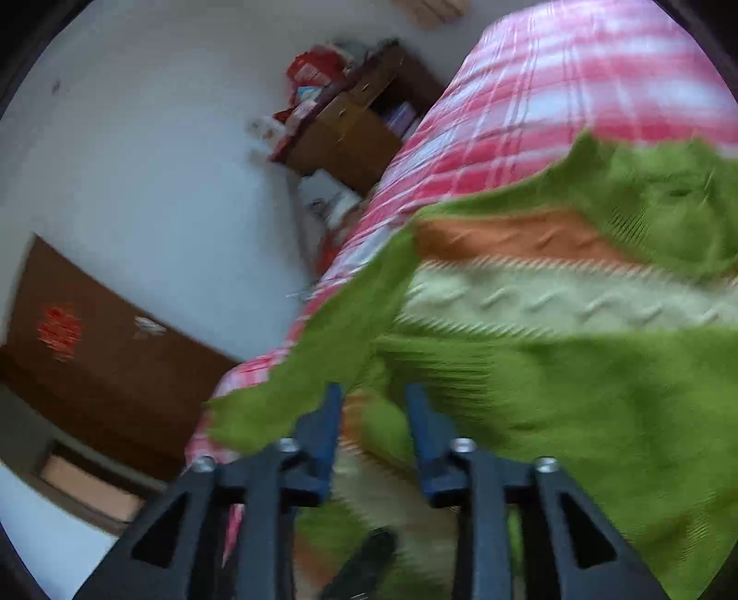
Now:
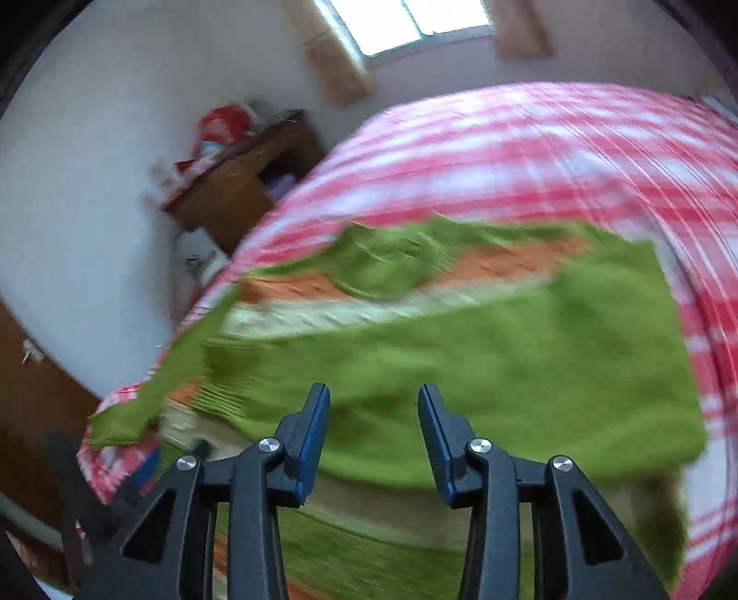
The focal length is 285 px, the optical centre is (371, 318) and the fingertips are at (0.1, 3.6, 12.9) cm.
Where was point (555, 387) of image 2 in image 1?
out of view
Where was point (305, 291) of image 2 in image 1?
[549, 247]
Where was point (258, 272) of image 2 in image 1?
[439, 207]
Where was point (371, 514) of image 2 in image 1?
out of view
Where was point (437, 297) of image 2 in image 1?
out of view
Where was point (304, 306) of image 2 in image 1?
[558, 275]
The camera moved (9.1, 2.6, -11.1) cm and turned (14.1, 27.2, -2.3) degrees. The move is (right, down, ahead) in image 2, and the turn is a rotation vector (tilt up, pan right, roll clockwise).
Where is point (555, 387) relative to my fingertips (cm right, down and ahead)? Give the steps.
Same point in image 1: out of view, so can't triangulate
Depth ~ 11.8 cm
Right of the camera ~ 9.2 cm
Down from the camera ~ 3.5 cm
From the fingertips = (right, down, depth) - fingertips = (9.2, 3.5, 11.8) - (0.1, 3.6, 12.9) = (9.1, -0.1, -1.1) cm
If I closed now, would that point be between the fingertips? no
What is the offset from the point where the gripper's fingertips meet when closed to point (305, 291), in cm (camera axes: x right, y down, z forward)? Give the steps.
Same point in image 1: (549, 247)
Lens distortion: too large to triangulate
Depth ~ 27.4 cm
Right of the camera ~ -6.6 cm
Down from the camera ~ -2.6 cm
From the fingertips = (right, down, depth) - fingertips = (-6.6, -2.6, 27.4) - (0.1, 3.6, 12.9) = (-6.7, -6.2, 14.5) cm
If I closed now, would that point be between the fingertips? no
